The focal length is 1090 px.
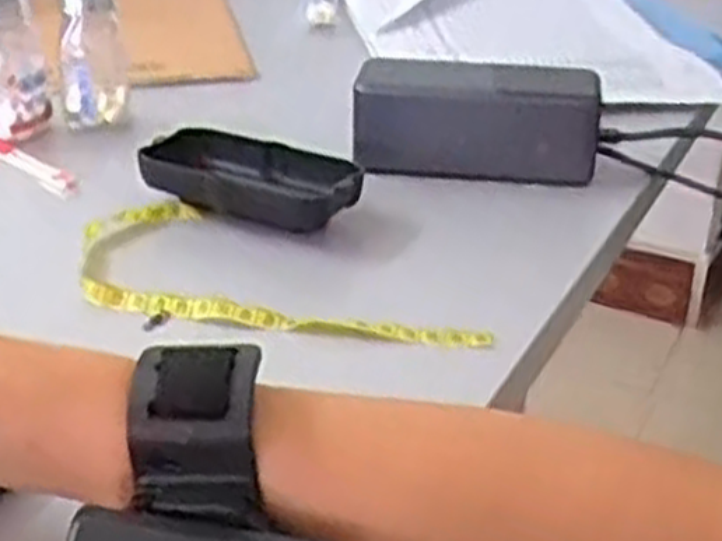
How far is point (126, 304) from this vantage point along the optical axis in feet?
1.509

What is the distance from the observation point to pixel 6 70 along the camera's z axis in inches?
23.14

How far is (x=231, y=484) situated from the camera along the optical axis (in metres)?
0.304

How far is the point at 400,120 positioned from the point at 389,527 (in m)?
0.283

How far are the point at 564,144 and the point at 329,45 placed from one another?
0.938 ft

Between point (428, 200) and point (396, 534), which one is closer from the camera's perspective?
point (396, 534)

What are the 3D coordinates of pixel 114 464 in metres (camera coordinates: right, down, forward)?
(-0.071, 0.056, 0.311)

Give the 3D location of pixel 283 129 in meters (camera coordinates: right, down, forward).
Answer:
(-0.060, -0.110, 0.845)

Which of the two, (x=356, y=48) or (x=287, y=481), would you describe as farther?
(x=356, y=48)

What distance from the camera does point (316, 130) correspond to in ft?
2.712

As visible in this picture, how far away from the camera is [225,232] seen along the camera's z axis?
1.728 ft

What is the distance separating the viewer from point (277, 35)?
80.2cm

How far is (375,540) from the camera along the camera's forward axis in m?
0.312

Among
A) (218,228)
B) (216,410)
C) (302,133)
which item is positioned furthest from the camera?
(302,133)

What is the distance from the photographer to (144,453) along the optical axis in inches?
12.06

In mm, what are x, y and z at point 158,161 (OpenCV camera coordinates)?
(-98, -53, 528)

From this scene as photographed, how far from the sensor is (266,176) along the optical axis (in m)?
0.542

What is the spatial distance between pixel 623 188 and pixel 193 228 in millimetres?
217

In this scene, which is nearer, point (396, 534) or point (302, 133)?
point (396, 534)

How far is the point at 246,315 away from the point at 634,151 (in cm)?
23.0

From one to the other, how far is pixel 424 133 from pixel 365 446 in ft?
0.872

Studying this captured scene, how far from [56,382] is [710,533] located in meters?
0.190

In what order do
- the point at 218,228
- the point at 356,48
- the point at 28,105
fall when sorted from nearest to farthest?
the point at 218,228 < the point at 28,105 < the point at 356,48
